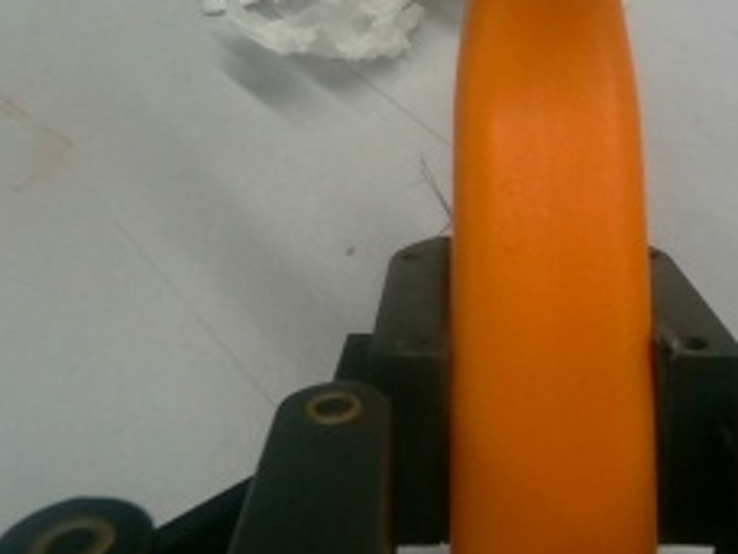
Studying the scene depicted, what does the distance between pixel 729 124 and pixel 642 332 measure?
0.166m

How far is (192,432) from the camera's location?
19.2cm

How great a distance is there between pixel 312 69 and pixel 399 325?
0.607ft

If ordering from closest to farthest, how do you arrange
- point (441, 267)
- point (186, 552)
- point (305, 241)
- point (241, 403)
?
1. point (186, 552)
2. point (441, 267)
3. point (241, 403)
4. point (305, 241)

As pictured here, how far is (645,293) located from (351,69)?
0.188m

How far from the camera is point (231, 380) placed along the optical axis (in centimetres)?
19.7

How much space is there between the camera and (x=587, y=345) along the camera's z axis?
0.246 ft

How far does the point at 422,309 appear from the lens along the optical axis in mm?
87

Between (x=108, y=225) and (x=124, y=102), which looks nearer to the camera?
(x=108, y=225)

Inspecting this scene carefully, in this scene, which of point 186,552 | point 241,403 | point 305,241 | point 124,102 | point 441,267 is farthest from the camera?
point 124,102

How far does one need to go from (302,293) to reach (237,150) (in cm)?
6.0

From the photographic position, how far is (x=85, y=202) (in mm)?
236

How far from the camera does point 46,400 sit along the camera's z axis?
0.671 feet

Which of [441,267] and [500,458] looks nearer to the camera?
[500,458]

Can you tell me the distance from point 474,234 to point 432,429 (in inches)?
0.88

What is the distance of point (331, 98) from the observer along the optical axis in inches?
9.48

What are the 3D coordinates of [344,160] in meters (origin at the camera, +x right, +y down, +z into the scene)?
(-0.007, -0.037, 0.227)

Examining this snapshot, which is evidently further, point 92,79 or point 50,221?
point 92,79

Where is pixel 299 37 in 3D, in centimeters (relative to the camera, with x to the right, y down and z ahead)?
(-2.2, -7.8, 23.0)

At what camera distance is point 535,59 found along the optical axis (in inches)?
3.30

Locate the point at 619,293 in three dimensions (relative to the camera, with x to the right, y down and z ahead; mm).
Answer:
(28, 2, 76)

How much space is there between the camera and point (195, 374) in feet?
0.657

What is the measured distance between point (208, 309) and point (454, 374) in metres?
0.141
